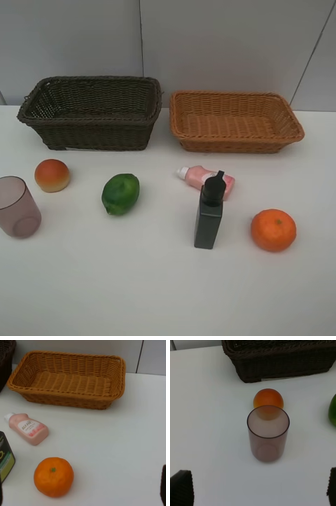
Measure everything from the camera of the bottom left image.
Prompt: The spot at pixel <106, 360> or the table @ <119, 444>: which one is farther away from the camera?
Response: spot at pixel <106, 360>

Prompt: In terms of distance from the camera, does the spot at pixel <3, 407> exceed the spot at pixel <129, 464>? True or false?
Response: True.

Prompt: How far is the spot at pixel <106, 360> to the table @ <119, 444> in cm? Number only.
Response: 27.4

Prompt: I want to know how far the spot at pixel <17, 420> is from the camera. Report lengths in cm. Number only.
Response: 47.8

